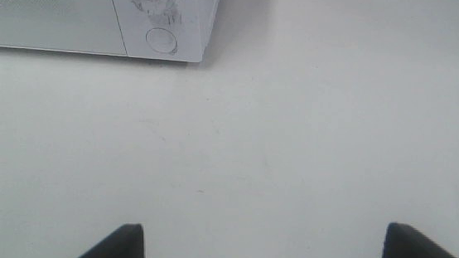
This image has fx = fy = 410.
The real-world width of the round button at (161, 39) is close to 35 millimetres.
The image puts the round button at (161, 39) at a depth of 492 millimetres.
